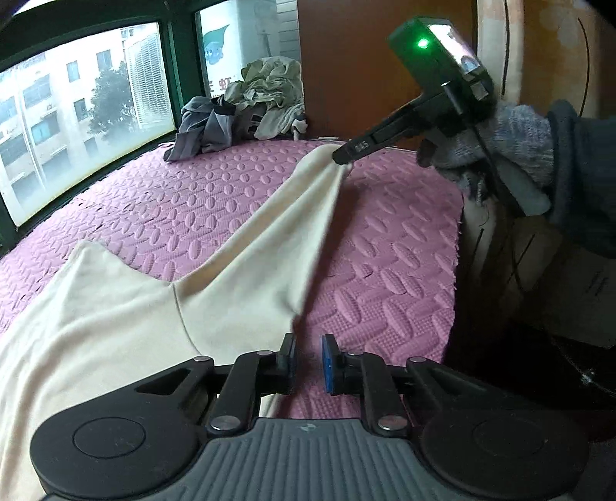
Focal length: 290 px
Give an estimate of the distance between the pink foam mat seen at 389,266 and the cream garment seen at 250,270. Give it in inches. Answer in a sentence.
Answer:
As the crow flies, the pink foam mat seen at 389,266 to the cream garment seen at 250,270 is 4.4 in.
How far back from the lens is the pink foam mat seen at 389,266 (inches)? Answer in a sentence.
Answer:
The z-distance from the camera to the pink foam mat seen at 389,266 is 9.1 in.
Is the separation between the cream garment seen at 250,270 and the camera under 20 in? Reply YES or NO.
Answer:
YES.
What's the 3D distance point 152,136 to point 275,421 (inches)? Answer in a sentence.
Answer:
The direct distance between point 152,136 and point 275,421 works out to 35.0 in.
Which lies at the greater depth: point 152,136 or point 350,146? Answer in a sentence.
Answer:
Seen from the camera, of point 152,136 and point 350,146 the further one is point 152,136.
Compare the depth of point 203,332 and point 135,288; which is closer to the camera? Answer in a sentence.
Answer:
Point 203,332 and point 135,288 differ in depth, and the closer of them is point 203,332.
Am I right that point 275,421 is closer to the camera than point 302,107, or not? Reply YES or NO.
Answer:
YES.
